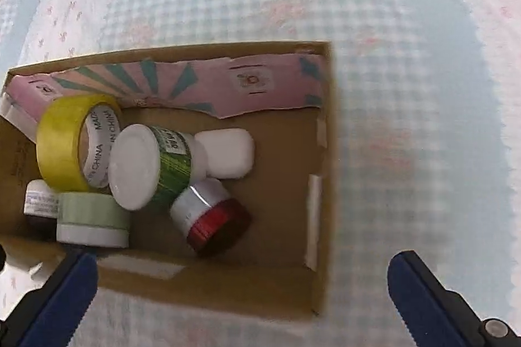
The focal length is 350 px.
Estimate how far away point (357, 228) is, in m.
0.27
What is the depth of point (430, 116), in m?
0.27
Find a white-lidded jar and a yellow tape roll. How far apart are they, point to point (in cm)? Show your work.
White-lidded jar: at (154, 161), depth ≈ 24.8 cm
Yellow tape roll: at (60, 126), depth ≈ 25.8 cm
Offset in the image plane ≈ 9.0 cm
Depth offset = 25.8 - 24.8 = 1.0 cm
Straight-line distance = √(offset in the image plane² + depth offset²) = √(9.0² + 1.0²) = 9.1 cm
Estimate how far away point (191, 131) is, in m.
0.32
